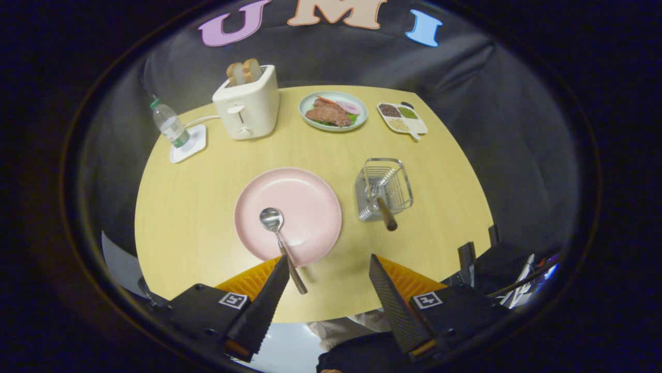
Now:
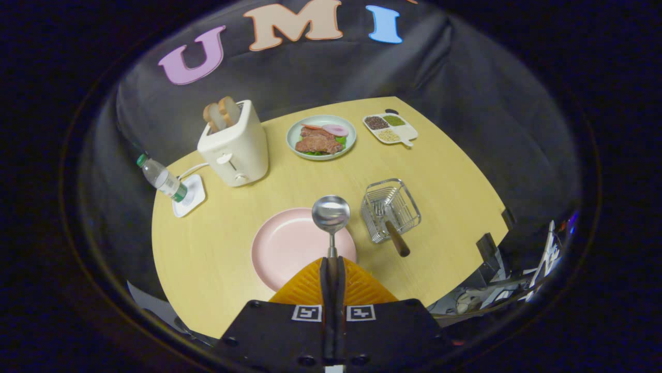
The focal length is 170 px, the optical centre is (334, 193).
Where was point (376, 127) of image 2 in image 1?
[389, 114]
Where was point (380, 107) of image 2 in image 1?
[397, 98]
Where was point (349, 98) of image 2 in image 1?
[370, 84]
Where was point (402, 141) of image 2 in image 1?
[410, 132]
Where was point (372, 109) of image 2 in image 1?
[389, 98]
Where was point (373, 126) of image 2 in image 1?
[386, 112]
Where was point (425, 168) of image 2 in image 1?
[426, 161]
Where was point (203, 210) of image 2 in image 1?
[199, 158]
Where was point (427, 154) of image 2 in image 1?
[431, 149]
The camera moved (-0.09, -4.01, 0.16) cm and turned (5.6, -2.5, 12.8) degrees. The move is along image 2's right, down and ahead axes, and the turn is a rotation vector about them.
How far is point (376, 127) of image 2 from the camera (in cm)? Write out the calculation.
In image 1: (389, 114)
Lens distortion: too large to triangulate
Depth ≈ 51.0 cm
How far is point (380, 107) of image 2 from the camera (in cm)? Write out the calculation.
In image 1: (397, 98)
Lens distortion: too large to triangulate
Depth ≈ 62.1 cm
